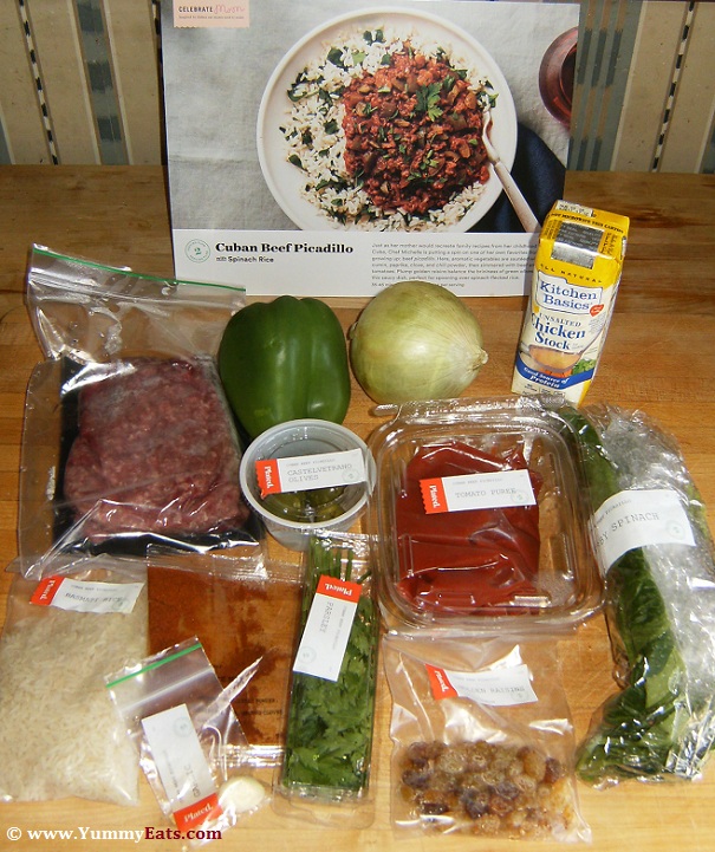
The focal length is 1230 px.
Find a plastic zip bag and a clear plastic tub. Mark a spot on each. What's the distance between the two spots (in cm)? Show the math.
Plastic zip bag: at (128, 415), depth ≈ 72.5 cm
Clear plastic tub: at (481, 518), depth ≈ 67.6 cm
Offset across the image ≈ 21.0 cm
Depth offset = 72.5 - 67.6 = 4.9 cm
Total distance = √(offset across the image² + depth offset²) = √(21.0² + 4.9²) = 21.6 cm
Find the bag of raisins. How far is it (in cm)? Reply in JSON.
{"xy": [480, 740], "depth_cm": 63.3}
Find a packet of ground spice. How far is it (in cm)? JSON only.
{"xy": [233, 632], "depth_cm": 66.6}
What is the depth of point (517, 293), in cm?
84.1
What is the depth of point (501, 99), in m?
0.75
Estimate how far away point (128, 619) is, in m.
0.66
